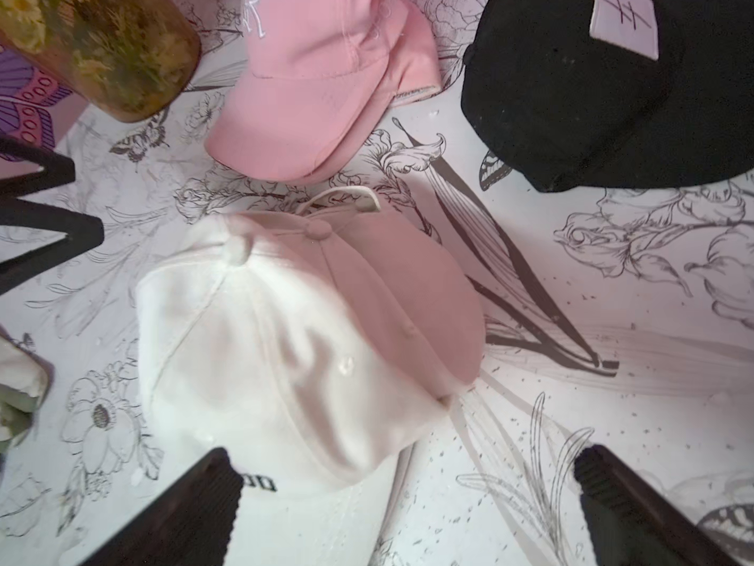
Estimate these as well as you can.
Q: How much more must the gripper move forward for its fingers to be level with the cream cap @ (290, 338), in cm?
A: 5.8 centimeters
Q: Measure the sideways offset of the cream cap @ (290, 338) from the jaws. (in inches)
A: 1.9 inches left
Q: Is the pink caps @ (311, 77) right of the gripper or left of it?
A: left
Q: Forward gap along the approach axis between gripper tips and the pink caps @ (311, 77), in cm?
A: 25.5 centimeters
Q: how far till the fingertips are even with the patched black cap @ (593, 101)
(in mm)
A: 171 millimeters
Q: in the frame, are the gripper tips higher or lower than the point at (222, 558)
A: higher
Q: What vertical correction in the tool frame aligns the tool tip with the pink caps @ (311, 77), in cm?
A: 8.5 centimeters up
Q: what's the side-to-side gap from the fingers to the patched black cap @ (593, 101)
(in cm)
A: 11.1 centimeters right
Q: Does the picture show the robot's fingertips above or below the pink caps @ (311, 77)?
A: below
